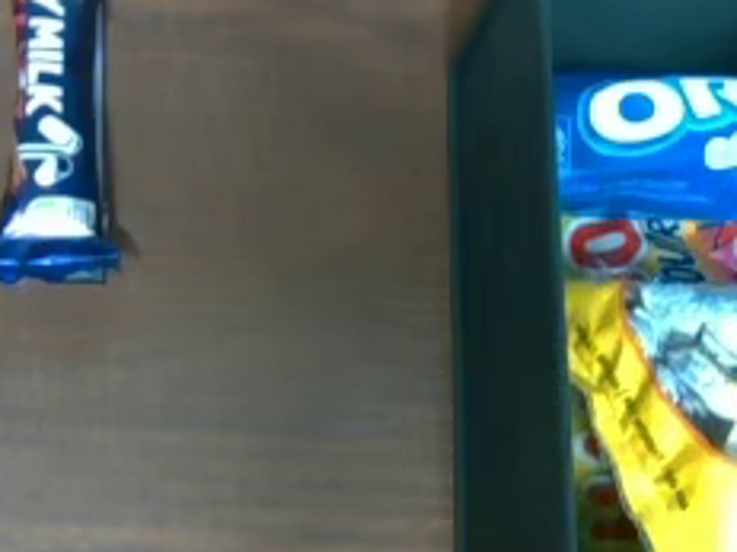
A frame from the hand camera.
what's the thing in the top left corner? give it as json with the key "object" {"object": "dairy milk bar in a dark blue wrapper"}
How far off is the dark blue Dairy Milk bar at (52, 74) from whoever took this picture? 297 mm
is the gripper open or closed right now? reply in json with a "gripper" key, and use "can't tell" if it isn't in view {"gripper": "can't tell"}
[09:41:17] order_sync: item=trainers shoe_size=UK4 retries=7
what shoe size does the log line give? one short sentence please the shoe size in the log is UK4.
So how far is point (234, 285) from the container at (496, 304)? 83 mm
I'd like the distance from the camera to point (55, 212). 286 mm
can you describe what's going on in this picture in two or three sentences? it's a slightly blurry view looking down at a brown wood-look surface with some wrapped snacks. a dark box on the right holds several colourful packets, and a wrapped bar lies on the surface at the top left.
